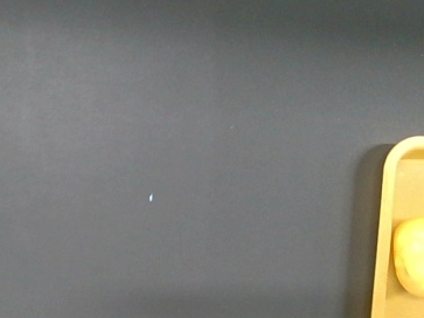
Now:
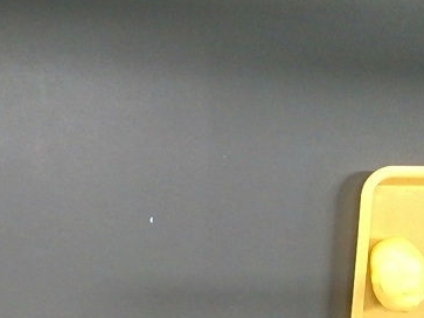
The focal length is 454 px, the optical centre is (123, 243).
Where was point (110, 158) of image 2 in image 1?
[105, 129]
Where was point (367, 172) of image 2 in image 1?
[389, 145]
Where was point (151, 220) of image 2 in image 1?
[150, 198]
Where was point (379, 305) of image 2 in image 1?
[403, 292]
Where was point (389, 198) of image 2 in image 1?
[414, 173]
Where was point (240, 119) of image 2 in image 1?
[249, 86]
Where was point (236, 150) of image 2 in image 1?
[245, 120]
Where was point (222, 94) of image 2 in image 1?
[229, 57]
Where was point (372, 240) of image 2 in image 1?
[395, 220]
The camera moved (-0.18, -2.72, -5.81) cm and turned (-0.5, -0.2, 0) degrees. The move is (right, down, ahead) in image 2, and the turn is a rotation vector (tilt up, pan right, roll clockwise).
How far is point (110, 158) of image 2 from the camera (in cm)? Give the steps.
Match in image 1: (105, 129)
Lens distortion: small
With the camera's turn undone = (105, 129) rotated by (0.5, 0.2, 0) degrees = (107, 125)
Parallax in y = 125 − 158 = -33 px
Pixels from centre = 125 − 243 = -118 px
Depth = (focal length × move down − pixels from centre × move ahead) / parallax = (454 × (-2.72) − (-118) × (-5.81)) / (-33) = (-1234.88 − 685.58) / (-33) = -1920.46 / (-33) = 58.2 cm
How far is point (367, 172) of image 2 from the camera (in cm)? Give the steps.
Match in image 1: (389, 145)
Lens distortion: small
With the camera's turn undone = (389, 145) rotated by (0.5, 0.2, 0) degrees = (392, 141)
Parallax in y = 141 − 172 = -31 px
Pixels from centre = 141 − 243 = -102 px
Depth = (focal length × move down − pixels from centre × move ahead) / parallax = (454 × (-2.72) − (-102) × (-5.81)) / (-31) = (-1234.88 − 592.62) / (-31) = -1827.5 / (-31) = 59.0 cm
